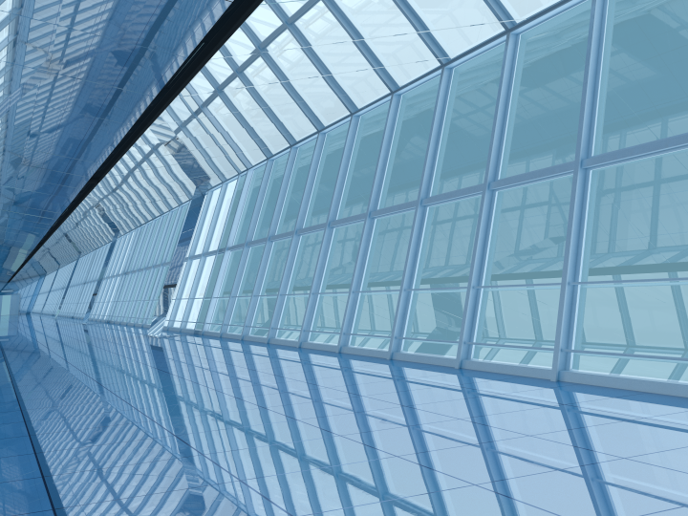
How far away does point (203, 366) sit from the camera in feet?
44.1

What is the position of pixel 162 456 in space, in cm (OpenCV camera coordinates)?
(-123, 128, 625)

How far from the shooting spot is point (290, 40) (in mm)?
8962

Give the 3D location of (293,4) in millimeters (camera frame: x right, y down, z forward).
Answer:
(-496, -2349, 7438)

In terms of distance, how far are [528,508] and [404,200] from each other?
33.1 metres

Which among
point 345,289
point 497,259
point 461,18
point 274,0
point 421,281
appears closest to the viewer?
point 274,0

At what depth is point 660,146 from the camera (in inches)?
318

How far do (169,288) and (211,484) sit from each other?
20.1 meters

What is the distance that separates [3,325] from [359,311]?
25.1 metres

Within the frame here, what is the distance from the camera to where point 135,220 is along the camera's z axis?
1437 inches

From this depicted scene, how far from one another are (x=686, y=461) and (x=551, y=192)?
131ft

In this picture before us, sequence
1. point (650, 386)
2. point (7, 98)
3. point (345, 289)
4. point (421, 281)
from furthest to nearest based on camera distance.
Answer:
point (421, 281)
point (345, 289)
point (7, 98)
point (650, 386)

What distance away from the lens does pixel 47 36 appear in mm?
8866

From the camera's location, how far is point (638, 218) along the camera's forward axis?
154 feet

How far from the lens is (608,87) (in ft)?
156

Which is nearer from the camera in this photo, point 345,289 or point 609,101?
point 345,289

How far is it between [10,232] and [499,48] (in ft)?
87.2

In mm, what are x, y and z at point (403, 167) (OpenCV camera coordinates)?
(2749, -4068, 37965)

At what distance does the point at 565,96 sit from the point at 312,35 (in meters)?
39.6

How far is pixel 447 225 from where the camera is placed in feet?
126

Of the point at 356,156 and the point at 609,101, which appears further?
the point at 609,101

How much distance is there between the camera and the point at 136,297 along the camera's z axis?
36871mm

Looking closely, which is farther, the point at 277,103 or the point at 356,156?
the point at 356,156
